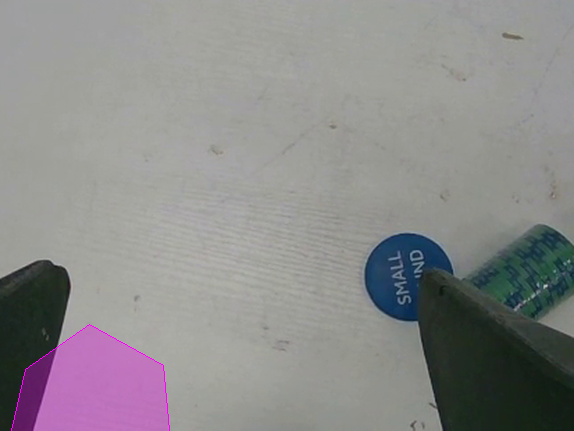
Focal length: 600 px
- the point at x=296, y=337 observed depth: 13 inches
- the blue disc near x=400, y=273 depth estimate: 13 inches
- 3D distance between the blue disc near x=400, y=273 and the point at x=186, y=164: 5 inches
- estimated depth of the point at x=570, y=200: 14 inches
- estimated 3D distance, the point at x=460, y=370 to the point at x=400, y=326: 9 inches
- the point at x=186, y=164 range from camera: 14 inches
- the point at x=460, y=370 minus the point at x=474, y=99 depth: -10 inches
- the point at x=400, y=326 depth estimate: 13 inches
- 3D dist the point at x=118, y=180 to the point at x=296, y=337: 6 inches
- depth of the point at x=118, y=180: 14 inches
